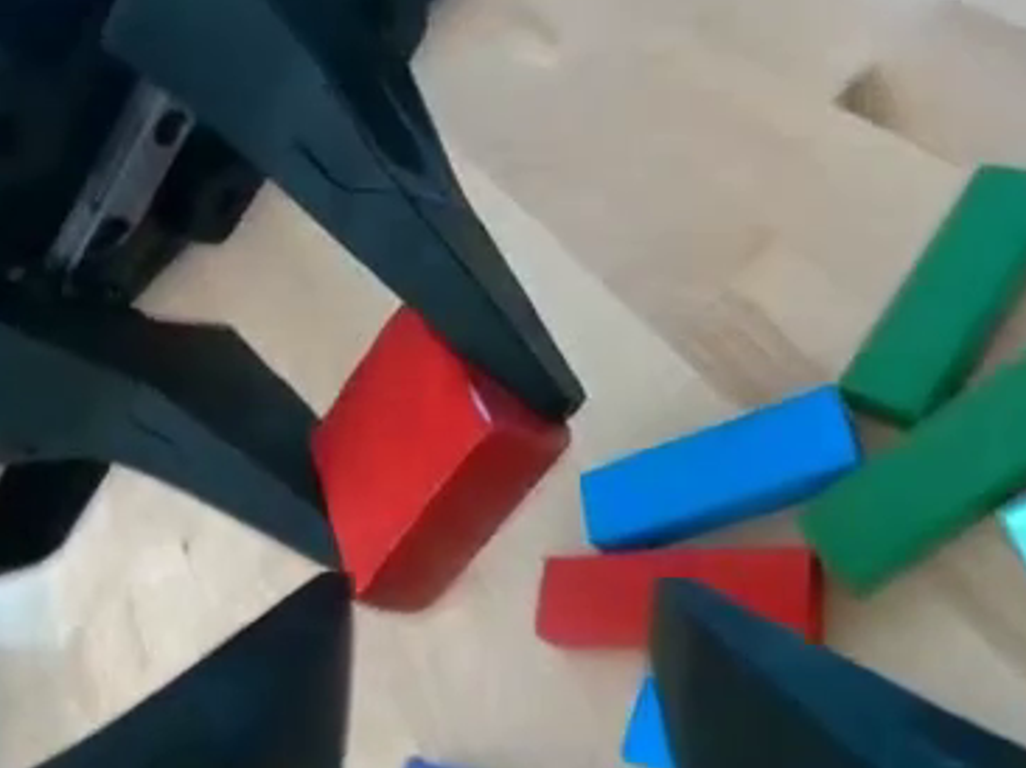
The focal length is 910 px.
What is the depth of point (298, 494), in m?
0.131
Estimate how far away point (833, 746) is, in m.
0.066
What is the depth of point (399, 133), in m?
0.141
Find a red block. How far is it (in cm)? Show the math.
Position in the image: (430, 461)
Edges: (342, 558), (484, 374)
Size in the image = √((484 − 342)² + (558 − 374)²) = 232 px
Actual size ≈ 3.1 cm
Depth = focal length × actual size / size in the image = 910 × 3.1 / 232 = 12.2 cm
